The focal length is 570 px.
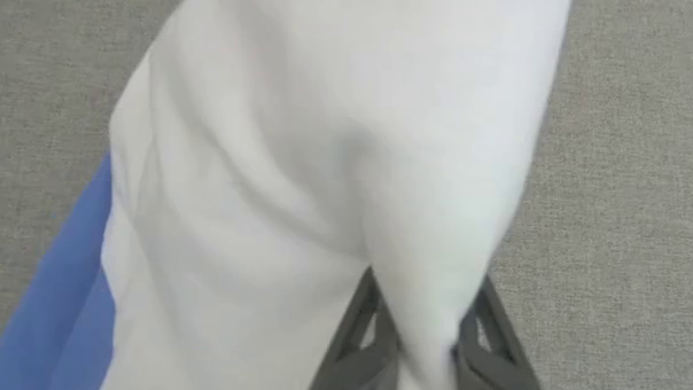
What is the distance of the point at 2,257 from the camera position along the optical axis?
0.677ft

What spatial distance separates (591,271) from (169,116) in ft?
0.516

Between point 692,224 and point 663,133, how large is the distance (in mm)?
41

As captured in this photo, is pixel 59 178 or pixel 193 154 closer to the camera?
pixel 193 154

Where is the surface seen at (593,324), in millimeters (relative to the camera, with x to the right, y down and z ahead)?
(90, 47, 196)

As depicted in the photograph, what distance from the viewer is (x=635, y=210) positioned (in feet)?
0.703

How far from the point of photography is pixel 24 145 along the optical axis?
0.224 m

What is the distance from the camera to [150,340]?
0.418ft

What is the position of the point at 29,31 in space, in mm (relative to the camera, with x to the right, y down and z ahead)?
(-129, -66, 247)

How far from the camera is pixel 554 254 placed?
0.205 m

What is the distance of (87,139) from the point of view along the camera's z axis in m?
0.224

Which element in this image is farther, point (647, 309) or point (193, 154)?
point (647, 309)

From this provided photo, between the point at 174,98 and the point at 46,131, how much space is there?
12.7cm

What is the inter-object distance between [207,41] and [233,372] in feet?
0.218

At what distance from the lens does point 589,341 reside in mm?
194

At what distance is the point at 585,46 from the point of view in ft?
0.806

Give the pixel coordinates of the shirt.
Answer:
(312, 194)
